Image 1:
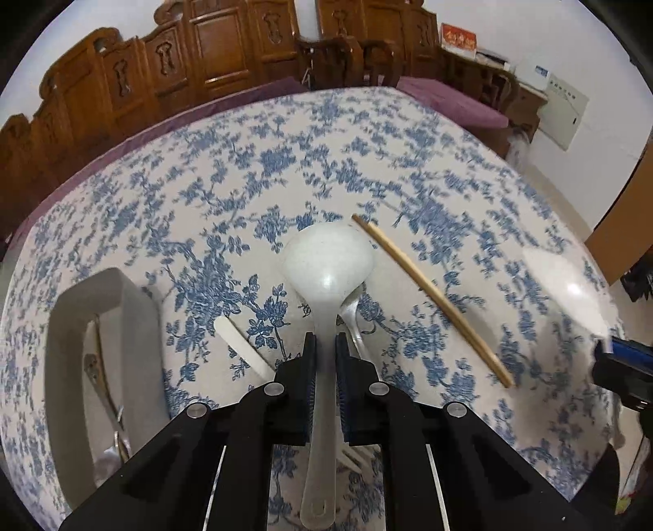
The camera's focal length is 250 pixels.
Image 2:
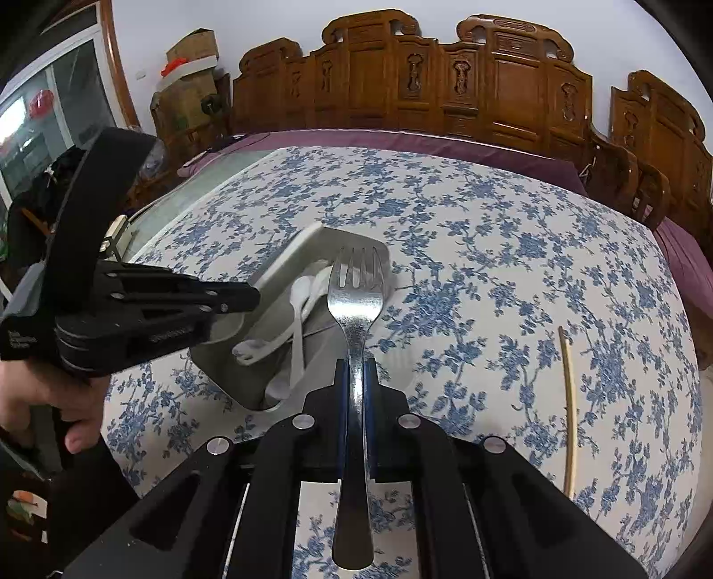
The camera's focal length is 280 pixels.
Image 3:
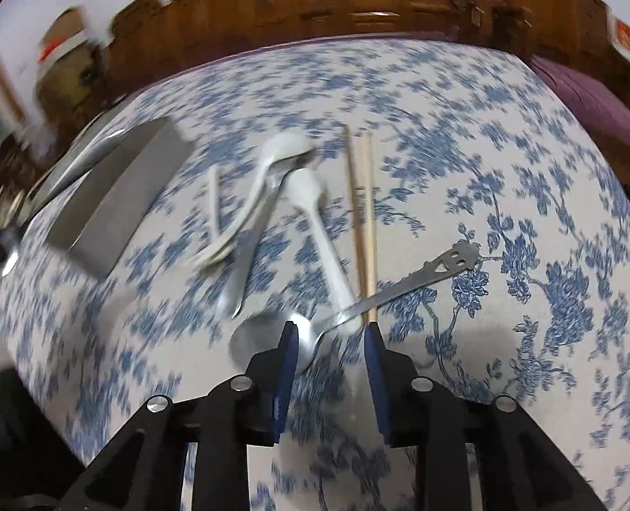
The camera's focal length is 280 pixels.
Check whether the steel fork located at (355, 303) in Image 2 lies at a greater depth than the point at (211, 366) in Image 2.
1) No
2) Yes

1

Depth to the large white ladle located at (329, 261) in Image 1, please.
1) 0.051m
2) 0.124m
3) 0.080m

2

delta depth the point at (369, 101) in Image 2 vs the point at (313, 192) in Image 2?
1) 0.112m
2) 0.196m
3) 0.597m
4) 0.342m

3

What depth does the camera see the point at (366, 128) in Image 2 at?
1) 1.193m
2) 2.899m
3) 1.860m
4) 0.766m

1

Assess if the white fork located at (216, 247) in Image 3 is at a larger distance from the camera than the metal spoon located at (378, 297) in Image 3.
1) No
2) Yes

2

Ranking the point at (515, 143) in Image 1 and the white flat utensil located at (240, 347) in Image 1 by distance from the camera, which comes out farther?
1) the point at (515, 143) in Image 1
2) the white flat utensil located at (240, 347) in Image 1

1

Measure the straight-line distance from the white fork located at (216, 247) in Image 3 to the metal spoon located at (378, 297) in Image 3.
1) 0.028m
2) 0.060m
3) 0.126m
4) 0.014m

3

